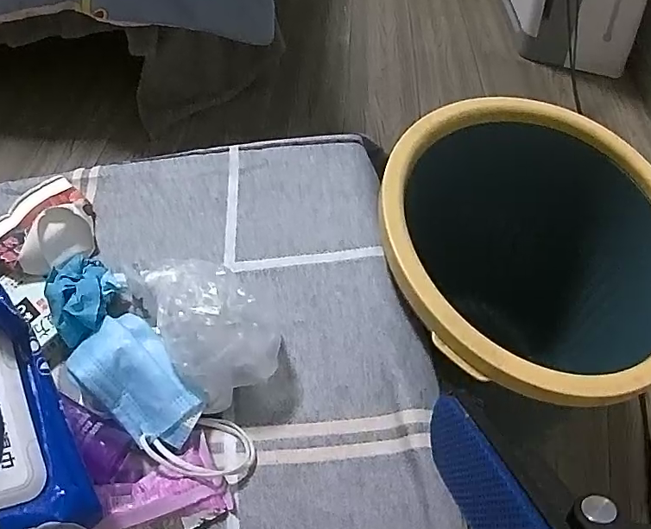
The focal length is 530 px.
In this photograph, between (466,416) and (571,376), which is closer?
(466,416)

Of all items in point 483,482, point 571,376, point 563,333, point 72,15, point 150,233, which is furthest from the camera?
point 72,15

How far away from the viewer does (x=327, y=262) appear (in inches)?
14.15

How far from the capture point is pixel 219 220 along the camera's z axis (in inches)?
14.99

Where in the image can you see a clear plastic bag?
(215, 328)

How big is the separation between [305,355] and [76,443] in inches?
5.77

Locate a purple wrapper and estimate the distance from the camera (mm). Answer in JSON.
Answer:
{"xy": [154, 484], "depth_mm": 259}

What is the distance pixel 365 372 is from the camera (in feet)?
1.034

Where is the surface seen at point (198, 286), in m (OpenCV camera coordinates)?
(-0.069, 0.012, 0.284)

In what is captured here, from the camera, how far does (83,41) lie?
928mm

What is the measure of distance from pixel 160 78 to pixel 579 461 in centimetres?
76.0

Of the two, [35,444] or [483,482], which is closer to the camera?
[483,482]

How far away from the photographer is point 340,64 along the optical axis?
2.905 ft

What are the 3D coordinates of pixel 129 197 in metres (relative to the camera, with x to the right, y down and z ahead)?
(-0.152, -0.053, 0.390)

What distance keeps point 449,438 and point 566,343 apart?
47.6 cm

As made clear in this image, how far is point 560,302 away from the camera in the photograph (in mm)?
527

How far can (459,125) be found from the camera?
41.0 cm

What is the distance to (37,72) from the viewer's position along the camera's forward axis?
2.847 feet

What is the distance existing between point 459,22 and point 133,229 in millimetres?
892
